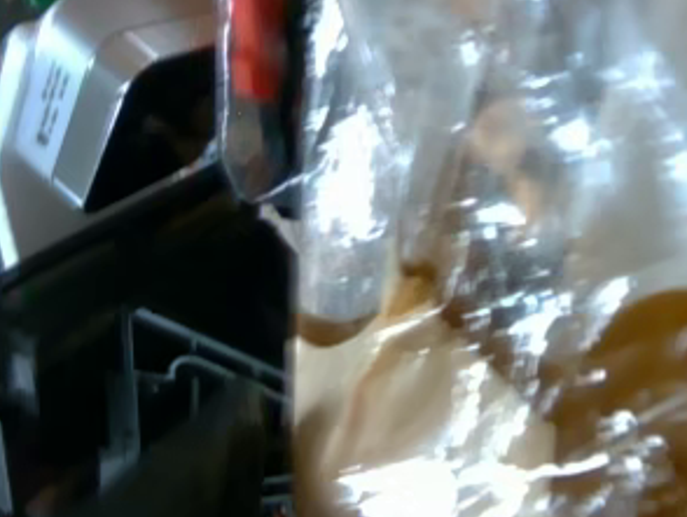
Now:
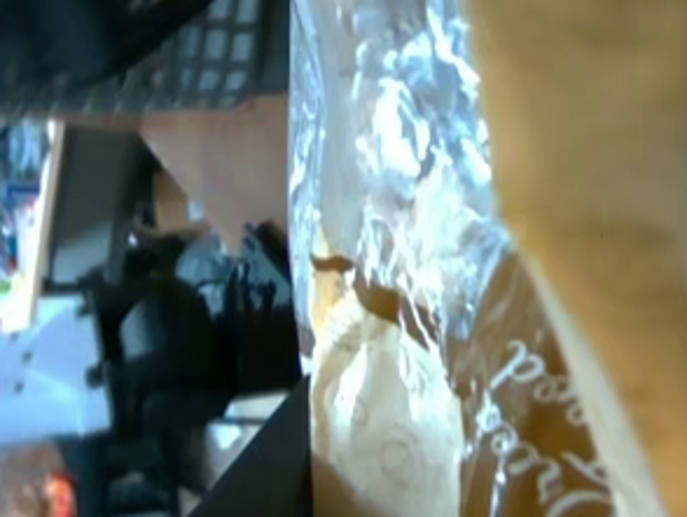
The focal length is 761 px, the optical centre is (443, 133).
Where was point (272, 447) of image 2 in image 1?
on the gripper
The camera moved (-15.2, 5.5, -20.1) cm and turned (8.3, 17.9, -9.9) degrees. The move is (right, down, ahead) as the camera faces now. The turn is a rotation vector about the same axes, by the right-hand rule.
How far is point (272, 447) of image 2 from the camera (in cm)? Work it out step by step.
Same point in image 1: it moves with the camera, so can't triangulate
Estimated depth ≈ 7.2 cm
